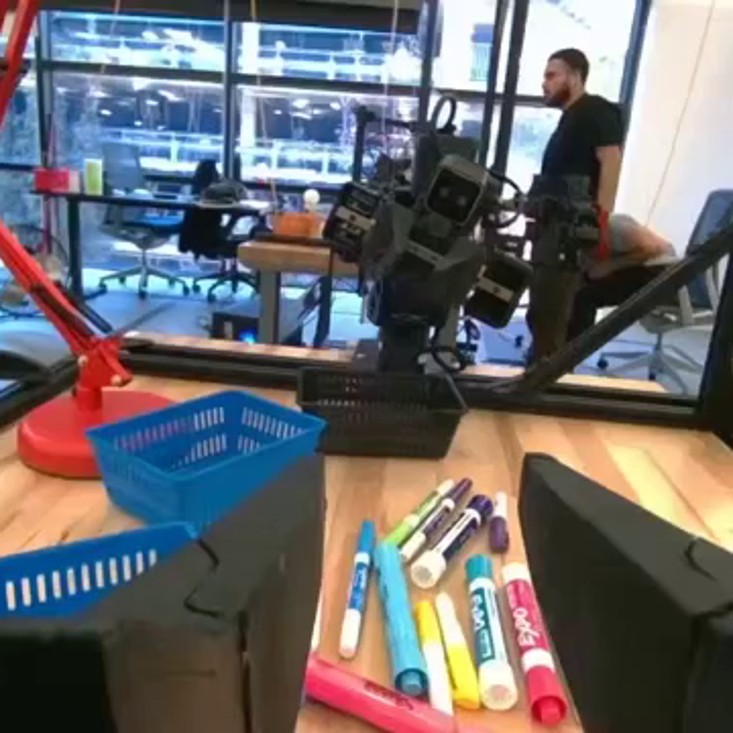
If the pink marker located at (343, 691) and the green marker located at (400, 532) swapped places, would the pink marker located at (343, 691) end up farther from the camera than it is now? Answer: Yes.
With equal real widths, which would appear wider in the image: the green marker located at (400, 532) or the pink marker located at (343, 691)? Answer: The pink marker.
With y measured upward from the image's bottom edge, which of the pink marker located at (343, 691) or the green marker located at (400, 532) comes first when sorting by y ascending? Answer: The pink marker.
